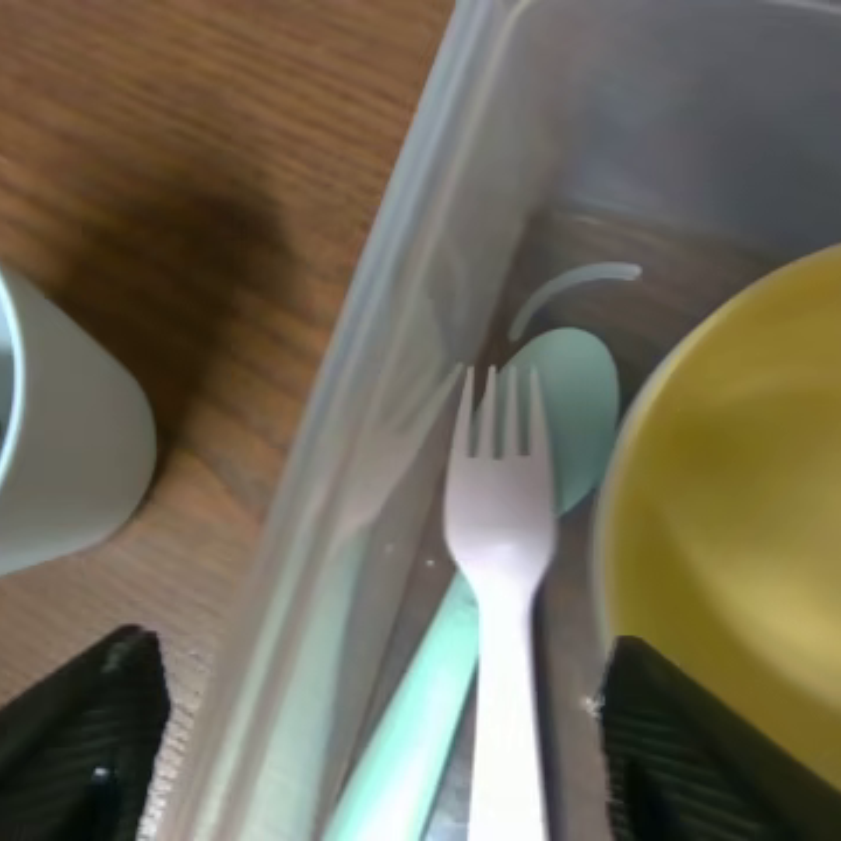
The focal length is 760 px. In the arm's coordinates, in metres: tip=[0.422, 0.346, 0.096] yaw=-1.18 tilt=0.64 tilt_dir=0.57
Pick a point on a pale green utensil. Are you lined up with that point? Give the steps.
Pale green utensil: at (388, 795)
Going straight down, the gripper lands at: (425, 635)
Error right in the image ≈ -0.009 m
Error up in the image ≈ -0.036 m
Image right, in the arm's axes = (cos(yaw), sin(yaw)) = (cos(-1.18), sin(-1.18)) = (0.381, -0.925)
Image up, in the arm's axes = (-sin(yaw), cos(yaw)) = (0.925, 0.381)
Move = error right * image right + error up * image up = -0.009 * (0.381, -0.925) + (-0.036) * (0.925, 0.381) = (-0.037, -0.005) m
Goal = tip + move = (0.422, 0.346) + (-0.037, -0.005) = (0.385, 0.341) m
Length of the move = sqrt((-0.037)^2 + (-0.005)^2) = 0.037 m
Lined up (within 0.02 m)? 0.037 >= 0.02, so no
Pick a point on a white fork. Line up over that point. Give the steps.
White fork: at (508, 797)
Going straight down, the gripper lands at: (425, 635)
Error right in the image ≈ 0.019 m
Error up in the image ≈ -0.036 m
Image right, in the arm's axes = (cos(yaw), sin(yaw)) = (cos(-1.18), sin(-1.18)) = (0.381, -0.925)
Image up, in the arm's axes = (-sin(yaw), cos(yaw)) = (0.925, 0.381)
Move = error right * image right + error up * image up = 0.019 * (0.381, -0.925) + (-0.036) * (0.925, 0.381) = (-0.026, -0.031) m
Goal = tip + move = (0.422, 0.346) + (-0.026, -0.031) = (0.396, 0.315) m
Length of the move = sqrt((-0.026)^2 + (-0.031)^2) = 0.040 m
Lined up already (within 0.02 m)? 0.040 >= 0.02, so no
